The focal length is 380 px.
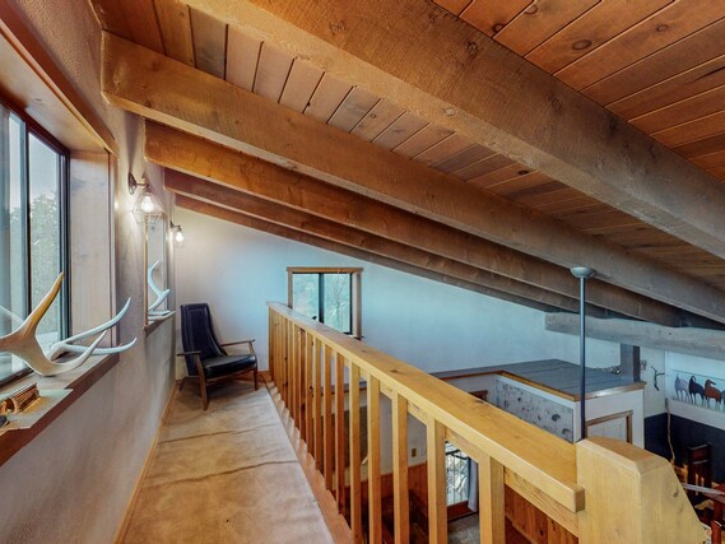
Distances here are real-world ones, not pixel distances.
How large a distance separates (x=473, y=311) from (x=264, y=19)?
228 inches

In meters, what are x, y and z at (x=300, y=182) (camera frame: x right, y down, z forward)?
(-0.47, -0.66, 2.78)

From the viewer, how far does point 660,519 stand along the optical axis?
0.51 m

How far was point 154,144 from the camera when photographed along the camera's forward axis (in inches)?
98.4

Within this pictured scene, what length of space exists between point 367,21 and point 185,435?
2.95 m

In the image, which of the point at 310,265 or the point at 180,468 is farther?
the point at 310,265

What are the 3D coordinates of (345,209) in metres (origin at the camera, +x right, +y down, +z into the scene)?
(-0.13, -0.48, 2.91)

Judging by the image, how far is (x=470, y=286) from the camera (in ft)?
18.9

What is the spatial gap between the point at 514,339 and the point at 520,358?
376 millimetres

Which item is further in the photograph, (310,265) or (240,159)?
(310,265)

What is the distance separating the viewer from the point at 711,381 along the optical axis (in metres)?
5.65

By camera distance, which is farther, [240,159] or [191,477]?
[240,159]

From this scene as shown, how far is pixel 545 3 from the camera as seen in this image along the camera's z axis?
103 cm

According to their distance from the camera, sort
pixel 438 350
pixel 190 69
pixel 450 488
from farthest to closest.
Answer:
pixel 438 350, pixel 450 488, pixel 190 69

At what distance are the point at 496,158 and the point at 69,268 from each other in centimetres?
207

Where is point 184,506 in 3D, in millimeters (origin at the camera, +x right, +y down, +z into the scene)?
(-946, 1239, 1950)

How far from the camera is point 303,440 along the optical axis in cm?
250

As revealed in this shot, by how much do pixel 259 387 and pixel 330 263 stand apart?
2008 millimetres

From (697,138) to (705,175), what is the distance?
33 cm

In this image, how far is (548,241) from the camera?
2.61 m

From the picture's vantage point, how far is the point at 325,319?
213 inches

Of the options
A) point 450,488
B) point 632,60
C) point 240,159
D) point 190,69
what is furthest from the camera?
point 450,488

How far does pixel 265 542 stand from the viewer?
66.9 inches
